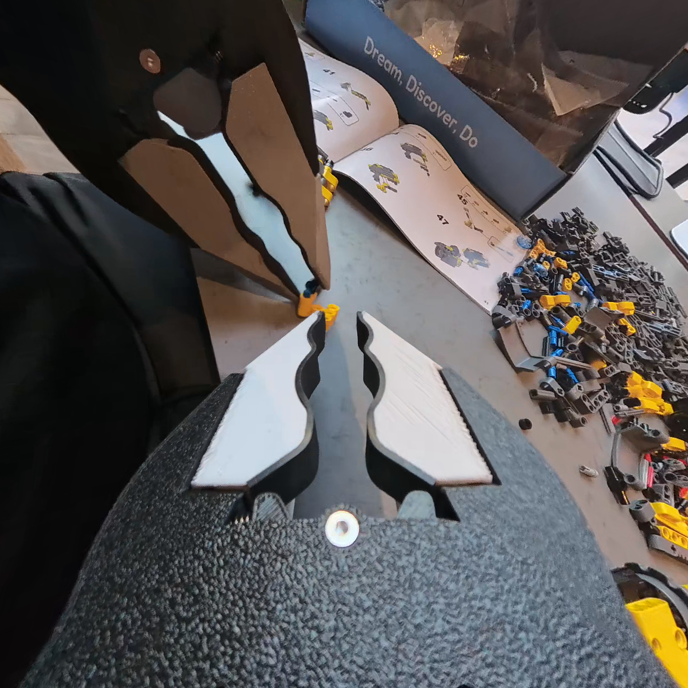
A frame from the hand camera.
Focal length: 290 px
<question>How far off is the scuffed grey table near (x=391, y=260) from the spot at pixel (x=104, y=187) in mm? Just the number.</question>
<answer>172</answer>
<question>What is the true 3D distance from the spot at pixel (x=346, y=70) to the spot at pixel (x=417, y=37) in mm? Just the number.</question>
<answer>71</answer>
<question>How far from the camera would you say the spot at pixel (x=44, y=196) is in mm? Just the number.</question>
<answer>240</answer>
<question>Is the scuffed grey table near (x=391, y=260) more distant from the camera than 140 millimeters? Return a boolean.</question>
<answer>true</answer>
